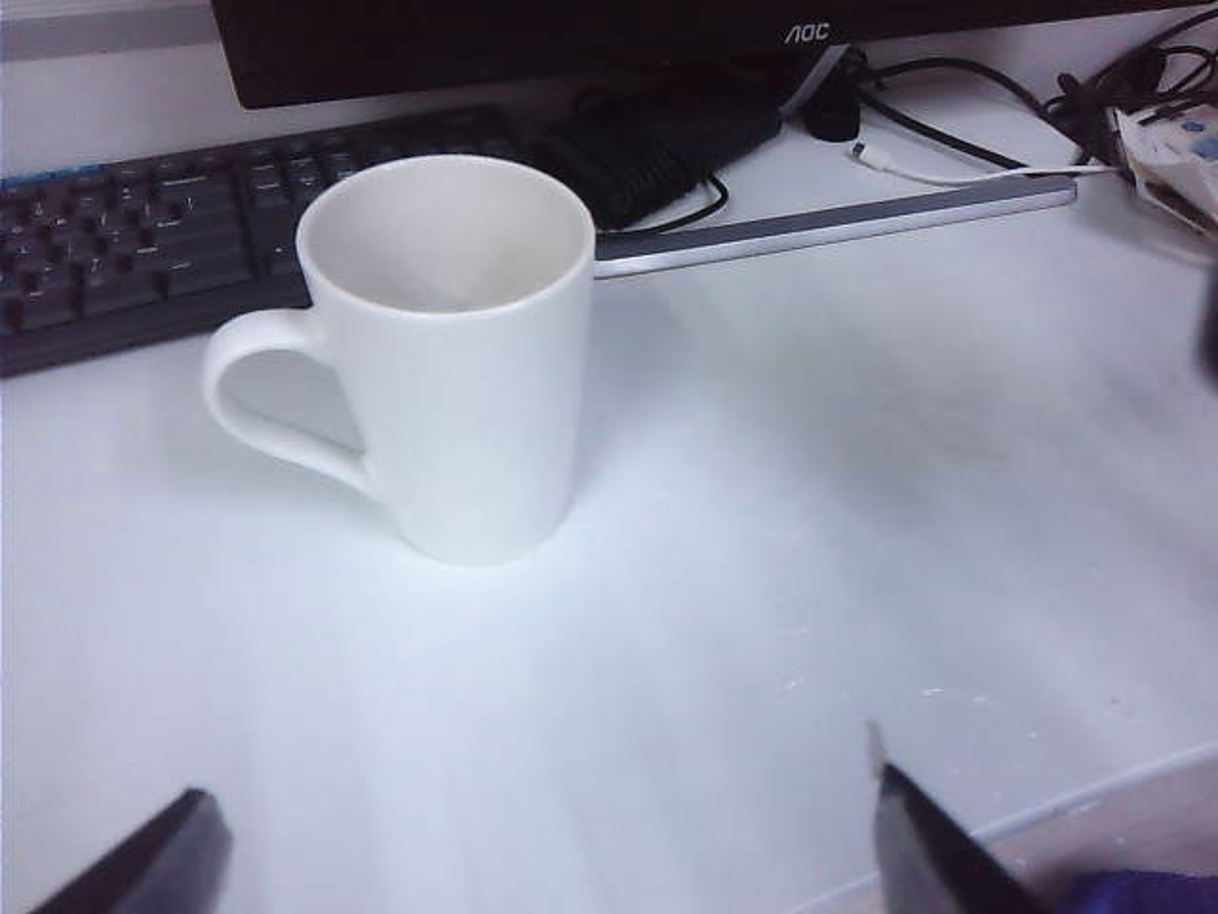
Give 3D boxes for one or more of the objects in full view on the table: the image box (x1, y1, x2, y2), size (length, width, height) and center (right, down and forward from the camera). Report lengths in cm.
1. white mug: [204, 156, 594, 564], [11.1, 7.9, 12.3], [-6.2, -2.6, 30.2] cm

